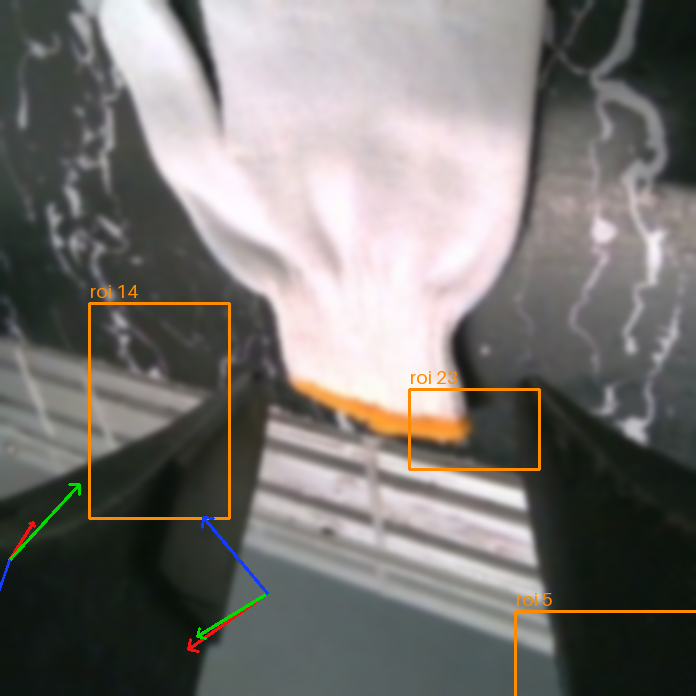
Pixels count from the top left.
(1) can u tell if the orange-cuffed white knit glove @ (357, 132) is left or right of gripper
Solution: left
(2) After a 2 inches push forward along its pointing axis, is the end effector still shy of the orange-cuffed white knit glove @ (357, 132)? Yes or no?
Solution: yes
